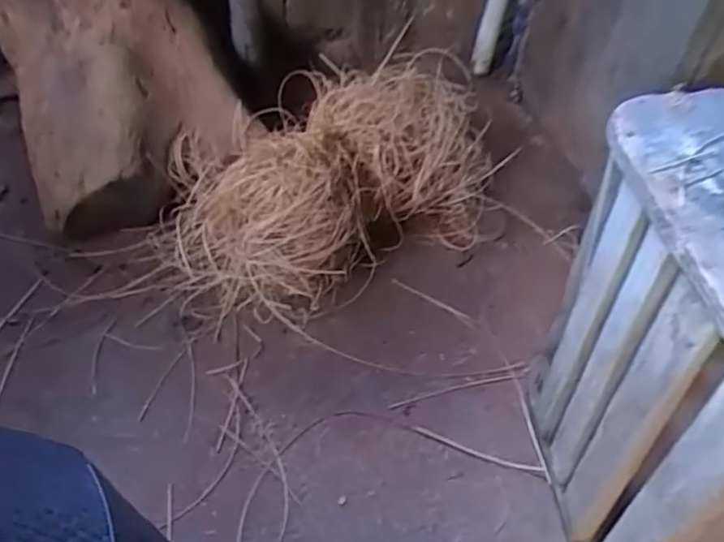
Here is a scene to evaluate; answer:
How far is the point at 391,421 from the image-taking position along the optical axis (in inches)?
35.97

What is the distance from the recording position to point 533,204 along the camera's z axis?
1363 mm

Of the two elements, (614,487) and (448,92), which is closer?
(614,487)

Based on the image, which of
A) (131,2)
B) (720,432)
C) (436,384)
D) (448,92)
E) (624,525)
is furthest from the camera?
(448,92)

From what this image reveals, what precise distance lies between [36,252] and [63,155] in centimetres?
18.0

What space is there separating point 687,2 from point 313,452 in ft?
3.102

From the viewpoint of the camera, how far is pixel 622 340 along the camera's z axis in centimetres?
64.5

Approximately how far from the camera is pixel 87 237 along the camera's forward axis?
1089 millimetres

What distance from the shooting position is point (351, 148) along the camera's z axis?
3.650 ft

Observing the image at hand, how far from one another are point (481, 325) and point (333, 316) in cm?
24.4

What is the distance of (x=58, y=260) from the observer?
1088 mm

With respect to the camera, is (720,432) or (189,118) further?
(189,118)

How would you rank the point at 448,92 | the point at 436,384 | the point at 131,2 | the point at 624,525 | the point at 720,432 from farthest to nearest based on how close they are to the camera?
the point at 448,92 > the point at 131,2 > the point at 436,384 > the point at 624,525 > the point at 720,432

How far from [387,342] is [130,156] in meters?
0.505

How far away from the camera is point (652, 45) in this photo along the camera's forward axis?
3.838ft

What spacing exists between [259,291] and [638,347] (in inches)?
21.76

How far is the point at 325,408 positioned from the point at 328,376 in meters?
0.057

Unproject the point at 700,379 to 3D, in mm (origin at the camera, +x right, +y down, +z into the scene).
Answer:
(278, 89, 528)

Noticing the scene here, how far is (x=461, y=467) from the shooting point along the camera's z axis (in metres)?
0.868

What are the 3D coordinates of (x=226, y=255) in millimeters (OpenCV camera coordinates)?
(-211, -25, 1006)

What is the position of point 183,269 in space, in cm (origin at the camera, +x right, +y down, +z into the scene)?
(-28.6, -0.2, 103.4)

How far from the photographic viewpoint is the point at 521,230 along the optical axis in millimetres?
1185

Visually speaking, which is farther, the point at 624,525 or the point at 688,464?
the point at 624,525
